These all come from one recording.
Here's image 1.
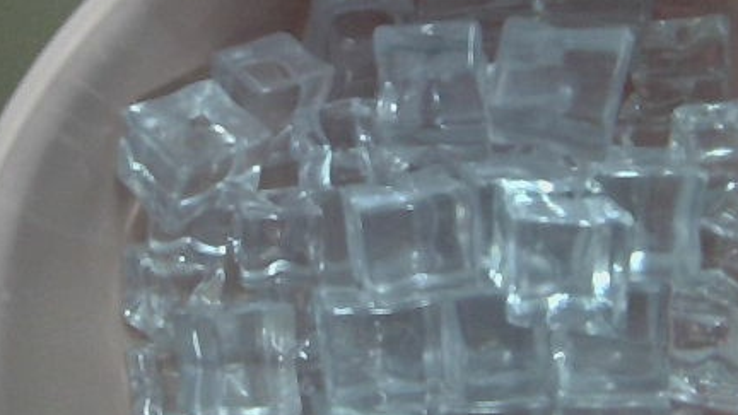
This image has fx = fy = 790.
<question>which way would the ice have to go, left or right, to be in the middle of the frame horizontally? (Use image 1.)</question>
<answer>left</answer>
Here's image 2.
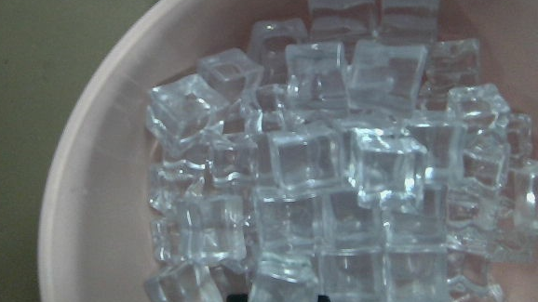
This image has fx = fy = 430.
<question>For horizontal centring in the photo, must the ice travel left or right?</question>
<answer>left</answer>
